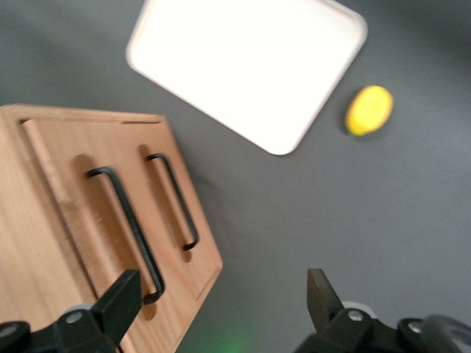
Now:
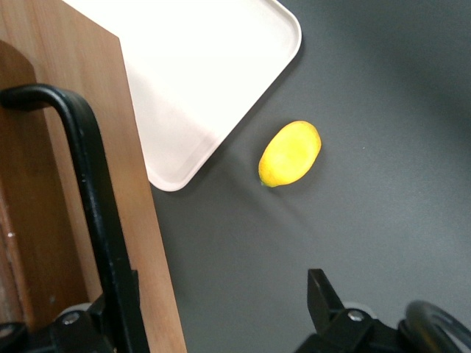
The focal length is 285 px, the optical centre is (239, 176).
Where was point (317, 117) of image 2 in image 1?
[384, 81]
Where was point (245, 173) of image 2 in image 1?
[336, 131]
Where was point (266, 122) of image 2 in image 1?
[347, 92]
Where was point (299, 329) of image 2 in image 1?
[391, 237]
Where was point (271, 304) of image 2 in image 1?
[368, 222]
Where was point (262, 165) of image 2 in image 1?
[349, 120]
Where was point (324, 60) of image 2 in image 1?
[384, 40]
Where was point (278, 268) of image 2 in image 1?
[370, 195]
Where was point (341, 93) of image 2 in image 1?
[400, 61]
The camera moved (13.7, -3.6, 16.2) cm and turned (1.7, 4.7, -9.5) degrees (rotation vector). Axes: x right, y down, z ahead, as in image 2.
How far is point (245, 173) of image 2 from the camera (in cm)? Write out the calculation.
Same point in image 1: (336, 131)
Lens distortion: small
With the camera's turn undone = (336, 131) rotated by (-1.7, -4.7, 9.5) degrees = (316, 155)
Shift in x = 316 − 245 = 71 px
Pixels from centre = 316 − 239 = 77 px
Depth = (focal length × move right − pixels from centre × move ahead) ÷ shift = (285 × 13.7 − 77 × 16.2) ÷ 71 = (3904.5 − 1247.4) ÷ 71 = 2657.1 ÷ 71 = 37.4 cm
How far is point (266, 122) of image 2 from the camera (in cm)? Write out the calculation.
Same point in image 1: (347, 92)
Lens distortion: small
With the camera's turn undone = (347, 92) rotated by (-1.7, -4.7, 9.5) degrees = (332, 120)
Shift in x = 332 − 266 = 66 px
Pixels from centre = 332 − 239 = 93 px
Depth = (focal length × move right − pixels from centre × move ahead) ÷ shift = (285 × 13.7 − 93 × 16.2) ÷ 66 = (3904.5 − 1506.6) ÷ 66 = 2397.9 ÷ 66 = 36.3 cm
